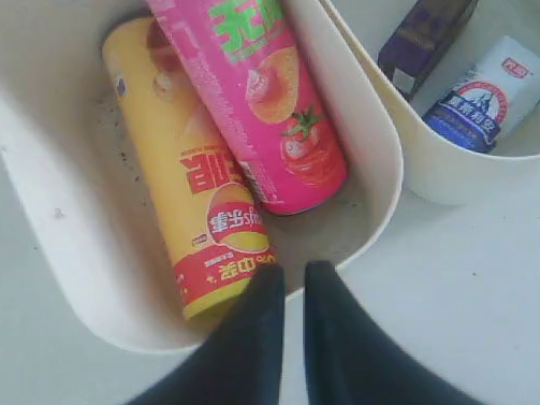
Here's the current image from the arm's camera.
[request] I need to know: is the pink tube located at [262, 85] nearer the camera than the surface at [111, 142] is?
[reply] Yes.
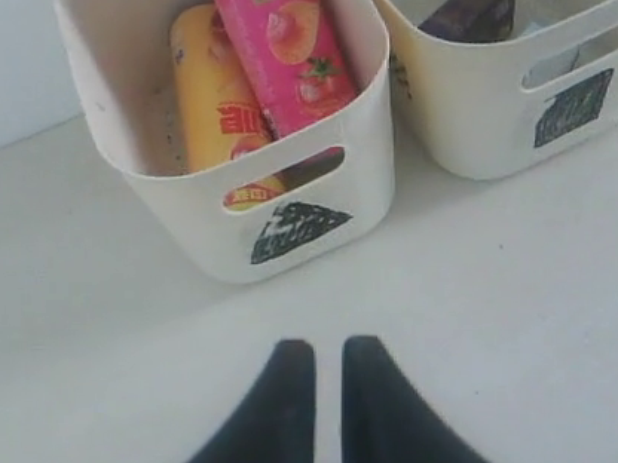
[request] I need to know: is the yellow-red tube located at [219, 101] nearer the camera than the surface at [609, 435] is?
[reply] No.
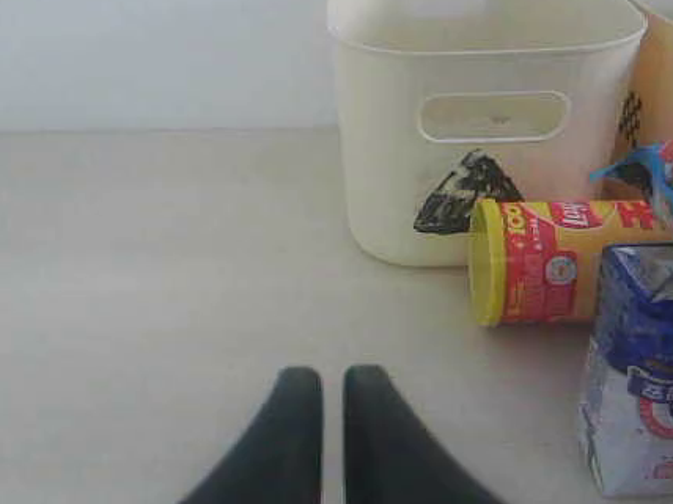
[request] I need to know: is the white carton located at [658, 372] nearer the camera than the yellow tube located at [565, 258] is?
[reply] Yes.
